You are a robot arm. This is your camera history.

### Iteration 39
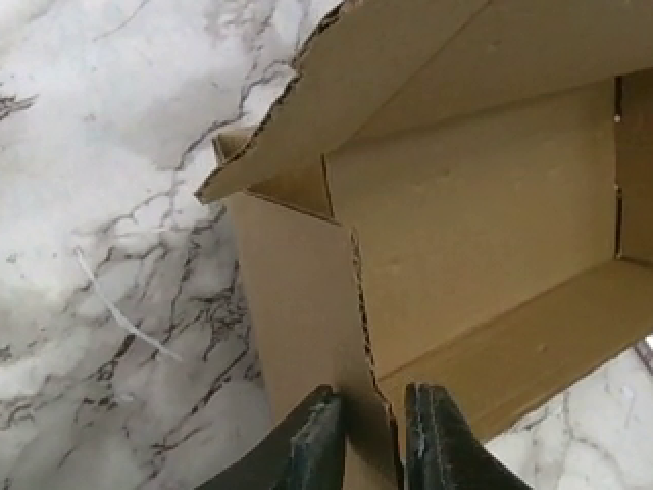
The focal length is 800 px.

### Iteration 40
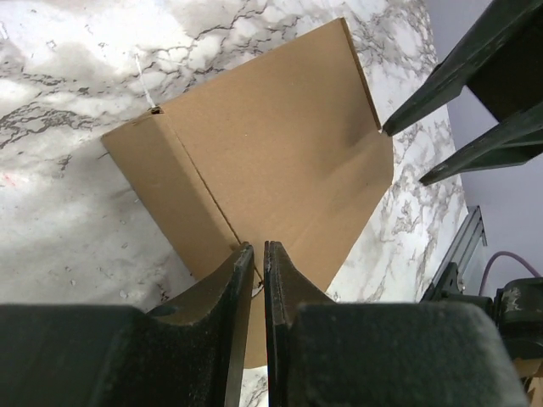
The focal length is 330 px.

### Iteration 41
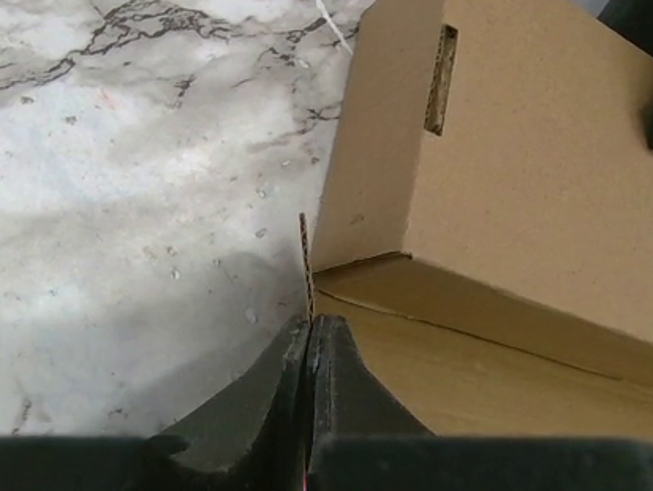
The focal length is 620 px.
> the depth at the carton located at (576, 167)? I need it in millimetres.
Roughly 168 millimeters.
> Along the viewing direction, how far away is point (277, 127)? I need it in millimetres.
Roughly 188 millimeters.
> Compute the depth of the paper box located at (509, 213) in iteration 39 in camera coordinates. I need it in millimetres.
Roughly 265 millimeters.
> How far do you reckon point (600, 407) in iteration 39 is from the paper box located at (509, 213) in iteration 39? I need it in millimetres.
Roughly 111 millimeters.
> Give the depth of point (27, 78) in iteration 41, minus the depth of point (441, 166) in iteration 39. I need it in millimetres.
-84 millimeters.
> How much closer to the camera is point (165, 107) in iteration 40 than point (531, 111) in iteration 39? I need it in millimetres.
135 millimeters.
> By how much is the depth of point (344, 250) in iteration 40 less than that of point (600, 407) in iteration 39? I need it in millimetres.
102 millimeters.
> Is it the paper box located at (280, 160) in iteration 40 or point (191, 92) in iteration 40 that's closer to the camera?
Point (191, 92) in iteration 40.
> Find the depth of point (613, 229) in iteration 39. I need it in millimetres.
Roughly 306 millimeters.
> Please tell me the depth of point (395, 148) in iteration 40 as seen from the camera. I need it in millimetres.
Roughly 414 millimeters.
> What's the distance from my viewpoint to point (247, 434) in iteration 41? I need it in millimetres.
Roughly 79 millimeters.
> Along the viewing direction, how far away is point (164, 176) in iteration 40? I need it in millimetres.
Roughly 145 millimeters.
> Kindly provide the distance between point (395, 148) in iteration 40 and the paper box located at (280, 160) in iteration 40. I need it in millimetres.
Roughly 287 millimeters.
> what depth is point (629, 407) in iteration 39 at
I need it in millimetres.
Roughly 331 millimeters.
